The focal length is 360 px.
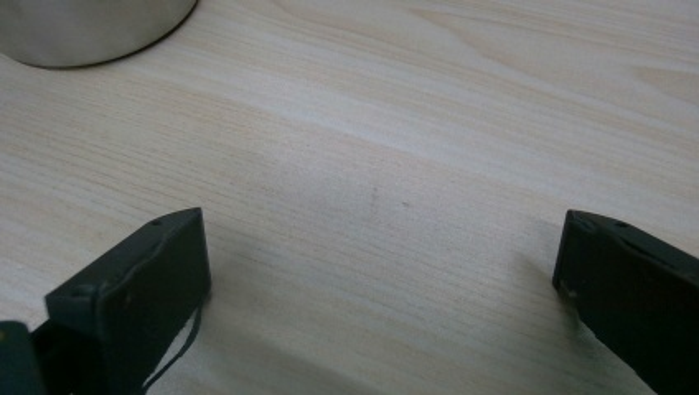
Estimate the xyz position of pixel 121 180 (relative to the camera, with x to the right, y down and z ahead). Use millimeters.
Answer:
(-76, -6, 119)

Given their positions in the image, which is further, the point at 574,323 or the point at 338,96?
the point at 338,96

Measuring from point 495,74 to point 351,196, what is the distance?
7.8 cm

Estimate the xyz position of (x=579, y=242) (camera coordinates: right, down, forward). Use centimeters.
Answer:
(5.1, 1.0, 7.9)

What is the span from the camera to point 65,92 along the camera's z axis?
13.6 cm

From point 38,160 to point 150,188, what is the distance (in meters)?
0.043

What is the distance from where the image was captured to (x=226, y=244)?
10.9 centimetres

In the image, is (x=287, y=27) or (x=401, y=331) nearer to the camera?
(x=401, y=331)

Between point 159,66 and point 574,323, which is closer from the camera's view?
point 574,323

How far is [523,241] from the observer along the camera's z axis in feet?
0.359

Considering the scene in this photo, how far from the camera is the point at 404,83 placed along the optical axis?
13.8 centimetres

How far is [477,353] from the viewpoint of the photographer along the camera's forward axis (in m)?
0.095

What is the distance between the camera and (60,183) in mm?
119

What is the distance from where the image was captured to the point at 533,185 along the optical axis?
11.8cm

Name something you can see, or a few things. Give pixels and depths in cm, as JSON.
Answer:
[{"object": "metal tumbler", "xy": [88, 28], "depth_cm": 12.6}]

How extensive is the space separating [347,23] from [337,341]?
0.126 metres

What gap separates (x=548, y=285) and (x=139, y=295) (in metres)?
0.104

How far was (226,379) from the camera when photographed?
92 millimetres
